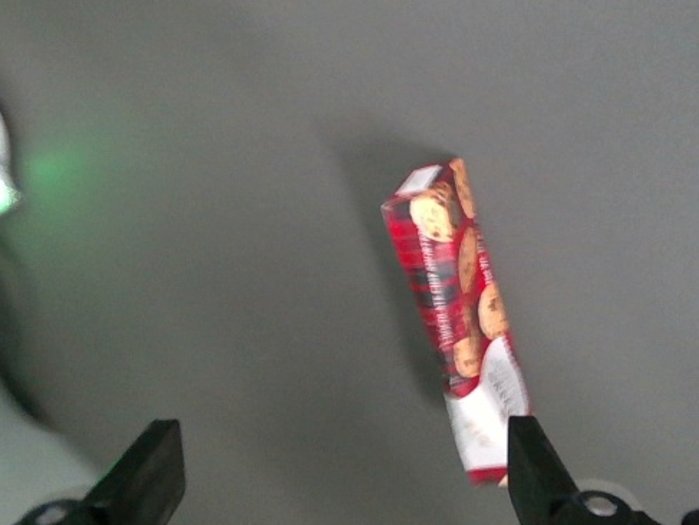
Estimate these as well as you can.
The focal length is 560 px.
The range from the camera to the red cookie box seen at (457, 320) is 37.2 cm.
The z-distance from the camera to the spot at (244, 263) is 50.9 cm.
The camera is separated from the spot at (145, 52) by 45.4 cm.
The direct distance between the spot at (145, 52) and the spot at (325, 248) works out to 21.7 cm.
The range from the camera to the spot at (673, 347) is 43.0 cm.
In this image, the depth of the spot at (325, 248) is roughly 48.2 cm.
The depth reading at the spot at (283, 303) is 51.5 cm.
